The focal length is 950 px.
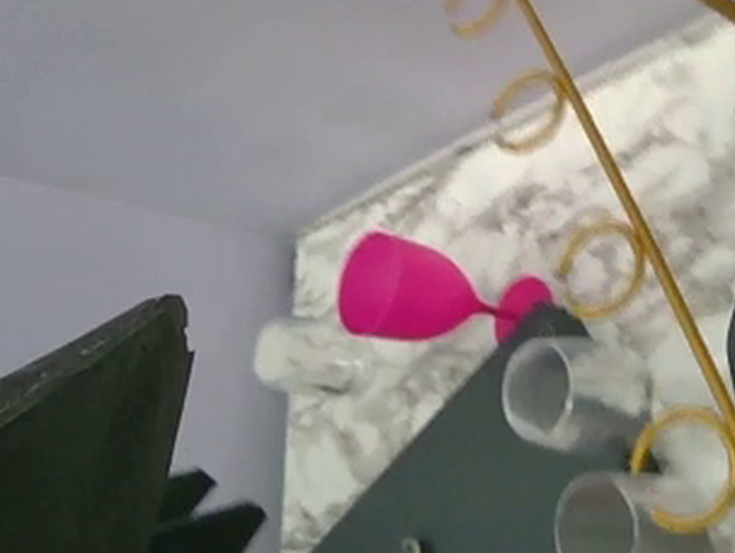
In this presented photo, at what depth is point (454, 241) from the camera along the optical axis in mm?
942

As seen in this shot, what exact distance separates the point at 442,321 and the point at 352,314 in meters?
0.072

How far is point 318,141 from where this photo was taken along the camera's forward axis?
3.277 feet

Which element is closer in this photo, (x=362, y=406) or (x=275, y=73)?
(x=275, y=73)

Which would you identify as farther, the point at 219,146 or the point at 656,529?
the point at 219,146

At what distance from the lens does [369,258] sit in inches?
30.48

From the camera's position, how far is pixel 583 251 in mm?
791

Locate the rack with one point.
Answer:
(607, 166)

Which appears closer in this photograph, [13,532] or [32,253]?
[13,532]

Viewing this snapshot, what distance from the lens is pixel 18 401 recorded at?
0.105m

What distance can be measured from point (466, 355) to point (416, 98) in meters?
0.247

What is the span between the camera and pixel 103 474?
0.119 m

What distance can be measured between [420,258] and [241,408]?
0.498m

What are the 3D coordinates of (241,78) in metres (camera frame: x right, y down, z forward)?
(-0.113, -0.180, 0.873)

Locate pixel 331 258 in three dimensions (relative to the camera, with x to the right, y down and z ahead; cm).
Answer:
(-4.0, -2.3, 113.7)

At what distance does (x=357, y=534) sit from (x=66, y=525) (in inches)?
32.53

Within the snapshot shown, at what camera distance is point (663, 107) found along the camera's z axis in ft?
2.439

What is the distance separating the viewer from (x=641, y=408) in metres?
0.570
